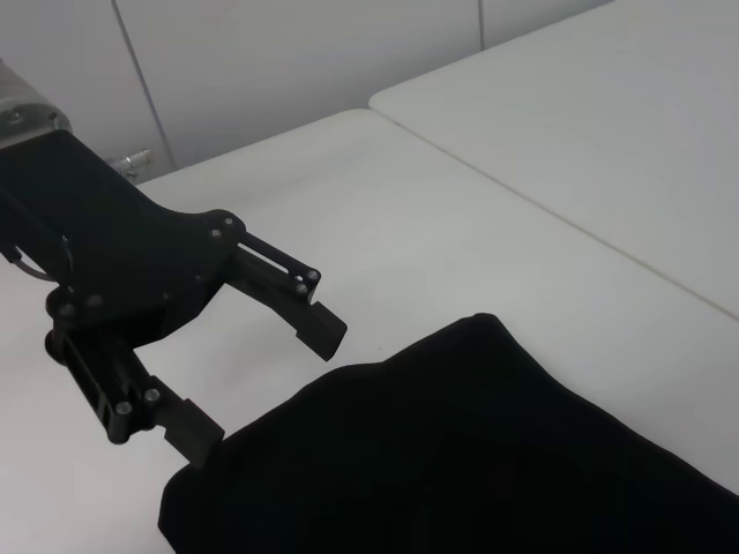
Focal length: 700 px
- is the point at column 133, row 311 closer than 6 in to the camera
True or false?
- false
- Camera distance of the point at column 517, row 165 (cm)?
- I'd say 60.8 cm.
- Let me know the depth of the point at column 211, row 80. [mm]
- That's 739 mm.
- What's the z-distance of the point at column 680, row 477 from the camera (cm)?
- It's about 33.7 cm away.
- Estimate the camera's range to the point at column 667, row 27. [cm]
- Roughly 79.7 cm from the viewpoint.
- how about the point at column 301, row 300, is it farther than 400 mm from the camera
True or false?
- false
